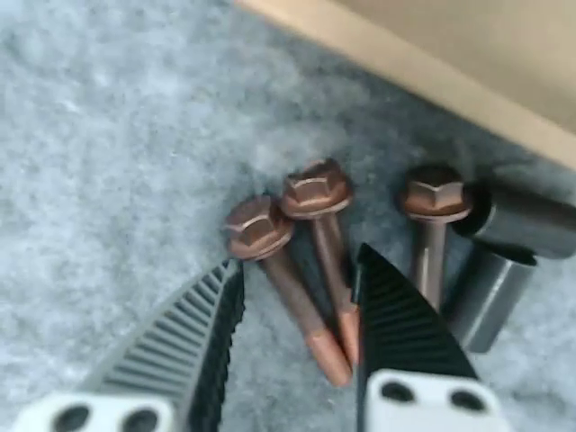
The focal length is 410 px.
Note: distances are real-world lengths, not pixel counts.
- Point [42, 303] from point [473, 358], distance? A rough figure will do.
- 14 cm
- Measured from the camera, is point [473, 358] farther than point [419, 59]? Yes or no?
- yes
- Is point [42, 303] nearer the camera than point [528, 364], or is it the reverse?
- point [42, 303]
- What is the direct line distance between point [528, 364] and point [259, 167]? A rough figure will do.
- 12 cm
- What's the depth of point [103, 255] in this frame? A rough figure will do.
- 11 cm
- Depth reading at point [142, 71]? A rough figure will do.
- 10 cm
